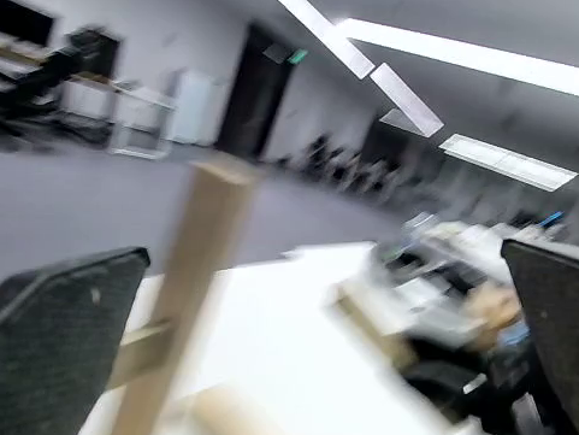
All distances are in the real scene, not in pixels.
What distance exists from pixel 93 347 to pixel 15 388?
0.058 feet

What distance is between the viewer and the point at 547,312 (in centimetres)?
7.6

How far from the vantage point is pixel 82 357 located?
0.223 feet

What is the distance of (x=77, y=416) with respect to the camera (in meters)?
0.068

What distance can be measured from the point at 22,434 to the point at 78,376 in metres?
0.013

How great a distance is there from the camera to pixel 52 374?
6.1 cm

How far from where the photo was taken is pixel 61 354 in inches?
2.48

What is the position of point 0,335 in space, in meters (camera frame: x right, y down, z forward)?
(-0.041, 0.017, 0.052)

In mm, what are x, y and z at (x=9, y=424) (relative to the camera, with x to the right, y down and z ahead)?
(-41, 31, 53)

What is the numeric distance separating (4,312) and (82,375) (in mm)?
21

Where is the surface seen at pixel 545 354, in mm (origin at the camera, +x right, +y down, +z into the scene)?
(56, 30, 77)

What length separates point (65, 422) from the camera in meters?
0.065

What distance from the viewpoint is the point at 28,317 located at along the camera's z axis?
5.6 cm

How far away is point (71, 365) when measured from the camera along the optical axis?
6.5cm

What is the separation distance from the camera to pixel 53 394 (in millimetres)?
61

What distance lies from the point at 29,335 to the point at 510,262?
0.102m
